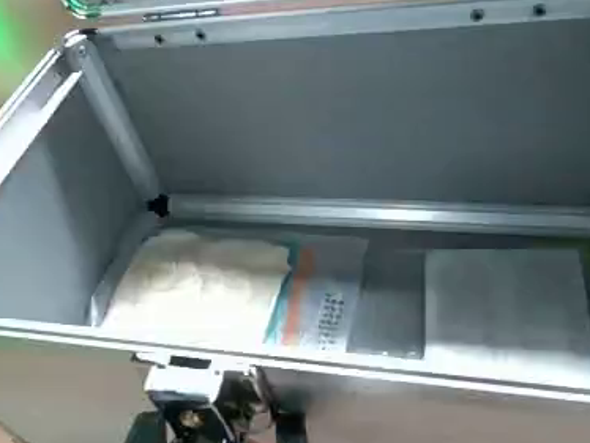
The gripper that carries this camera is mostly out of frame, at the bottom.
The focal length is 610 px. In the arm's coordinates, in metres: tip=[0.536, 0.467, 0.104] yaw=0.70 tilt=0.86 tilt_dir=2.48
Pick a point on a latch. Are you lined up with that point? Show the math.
Latch: at (207, 388)
Where the gripper would land, going straight down: (224, 440)
Gap right in the picture ≈ 0.003 m
Gap up in the picture ≈ 0.002 m
Picture right, in the arm's axes = (cos(yaw), sin(yaw)) = (cos(0.70), sin(0.70)) = (0.765, 0.644)
Picture up, in the arm's axes = (-sin(yaw), cos(yaw)) = (-0.644, 0.765)
Move = gap right · picture right + gap up · picture up = 0.003 · (0.765, 0.644) + 0.002 · (-0.644, 0.765) = (0.001, 0.003) m
Goal = tip + move = (0.536, 0.467) + (0.001, 0.003) = (0.537, 0.470) m
Distance to move = √(0.001² + 0.003²) = 0.003 m
Lined up (within 0.02 m)? 0.003 < 0.02, so yes
